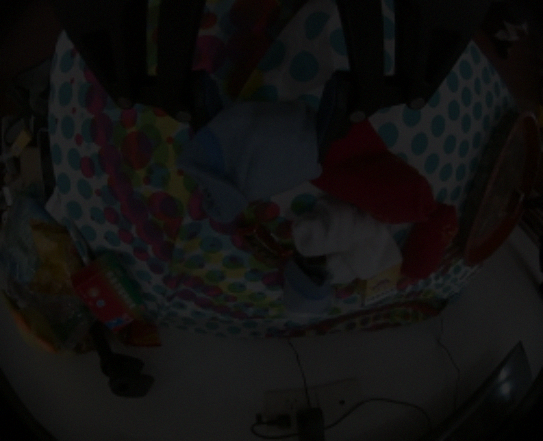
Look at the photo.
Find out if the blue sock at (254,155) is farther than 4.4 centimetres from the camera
Yes
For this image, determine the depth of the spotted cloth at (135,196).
16.7 centimetres.
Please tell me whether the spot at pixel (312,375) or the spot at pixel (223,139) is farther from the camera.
I think the spot at pixel (312,375).
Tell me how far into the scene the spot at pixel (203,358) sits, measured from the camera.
It's roughly 28.1 centimetres from the lens.
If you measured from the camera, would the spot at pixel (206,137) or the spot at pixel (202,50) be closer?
The spot at pixel (206,137) is closest.
